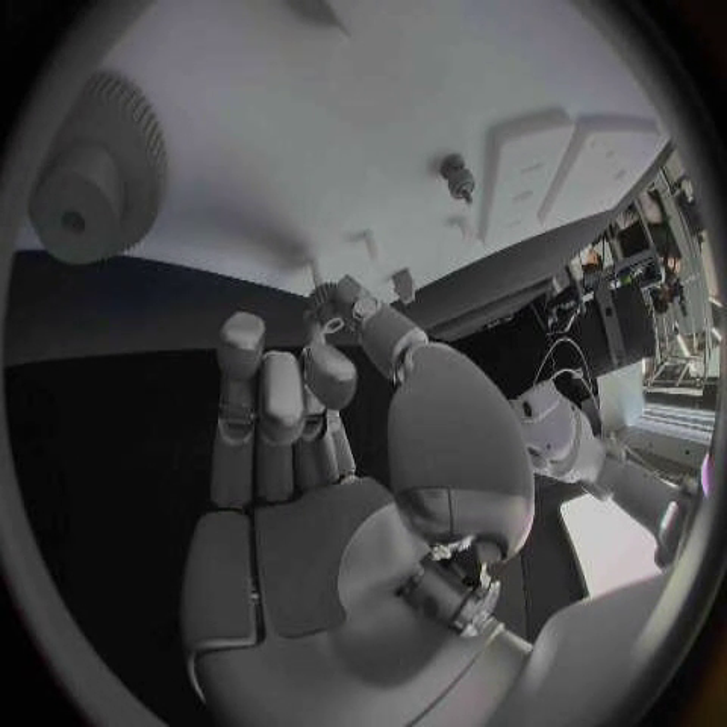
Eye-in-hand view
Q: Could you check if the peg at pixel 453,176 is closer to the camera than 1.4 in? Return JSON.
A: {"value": false}
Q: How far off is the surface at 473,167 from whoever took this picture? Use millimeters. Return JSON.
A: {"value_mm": 83}
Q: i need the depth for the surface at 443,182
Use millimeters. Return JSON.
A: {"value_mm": 94}
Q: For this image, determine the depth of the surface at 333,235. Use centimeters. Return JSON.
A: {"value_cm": 11.7}
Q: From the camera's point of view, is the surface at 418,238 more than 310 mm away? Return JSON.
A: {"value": false}
